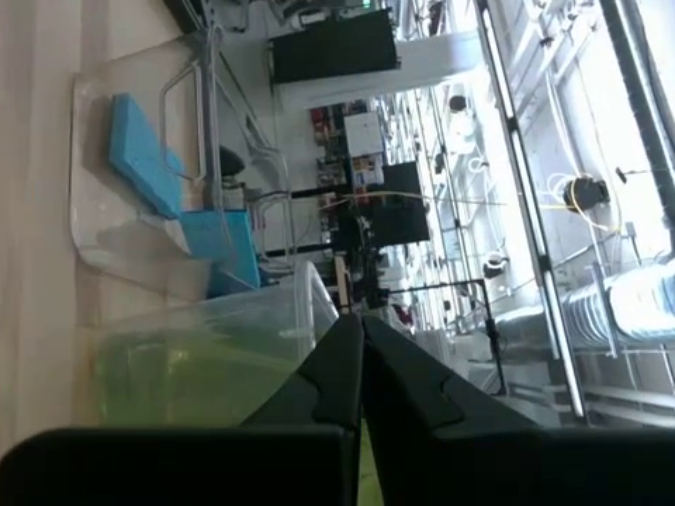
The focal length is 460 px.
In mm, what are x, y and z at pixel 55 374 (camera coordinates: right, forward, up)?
(-159, 248, -69)

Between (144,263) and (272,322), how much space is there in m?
0.161

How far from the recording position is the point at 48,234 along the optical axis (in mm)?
258

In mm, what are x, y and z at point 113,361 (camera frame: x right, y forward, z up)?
(-143, 282, -69)

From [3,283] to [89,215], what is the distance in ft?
0.298

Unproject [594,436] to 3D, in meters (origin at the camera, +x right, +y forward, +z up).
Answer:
(0.020, 0.036, -0.014)

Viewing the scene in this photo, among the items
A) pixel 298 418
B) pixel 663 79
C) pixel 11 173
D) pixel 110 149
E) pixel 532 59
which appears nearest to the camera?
pixel 298 418

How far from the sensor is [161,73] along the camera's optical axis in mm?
305

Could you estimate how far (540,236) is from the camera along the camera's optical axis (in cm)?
361.4

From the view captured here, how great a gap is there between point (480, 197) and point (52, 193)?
4148 millimetres

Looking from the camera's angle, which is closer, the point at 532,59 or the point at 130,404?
the point at 130,404

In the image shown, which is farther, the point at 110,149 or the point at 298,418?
the point at 110,149

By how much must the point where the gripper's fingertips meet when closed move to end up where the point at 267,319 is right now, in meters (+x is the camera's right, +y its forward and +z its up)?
(-0.046, 0.159, -0.021)

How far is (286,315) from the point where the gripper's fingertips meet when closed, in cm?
15.8

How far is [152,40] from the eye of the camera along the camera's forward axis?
1.520 ft

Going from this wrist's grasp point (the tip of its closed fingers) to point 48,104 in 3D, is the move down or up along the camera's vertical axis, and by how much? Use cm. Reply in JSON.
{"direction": "up", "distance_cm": 11.1}

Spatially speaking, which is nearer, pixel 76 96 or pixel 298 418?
pixel 298 418

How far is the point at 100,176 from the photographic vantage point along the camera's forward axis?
12.71 inches

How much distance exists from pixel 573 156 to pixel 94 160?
11.809 feet

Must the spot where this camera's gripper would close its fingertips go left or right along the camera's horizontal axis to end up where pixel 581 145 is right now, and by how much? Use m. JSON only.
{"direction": "right", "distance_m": 1.699}

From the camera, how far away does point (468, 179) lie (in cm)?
418.7

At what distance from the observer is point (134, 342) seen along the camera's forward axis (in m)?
0.280

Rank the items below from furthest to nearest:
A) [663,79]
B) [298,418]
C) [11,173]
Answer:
1. [663,79]
2. [11,173]
3. [298,418]

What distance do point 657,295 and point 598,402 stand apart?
1.212 metres

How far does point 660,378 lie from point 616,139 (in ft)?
4.927

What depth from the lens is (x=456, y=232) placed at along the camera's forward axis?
13.705ft

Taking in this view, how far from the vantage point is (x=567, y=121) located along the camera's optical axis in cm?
338.7
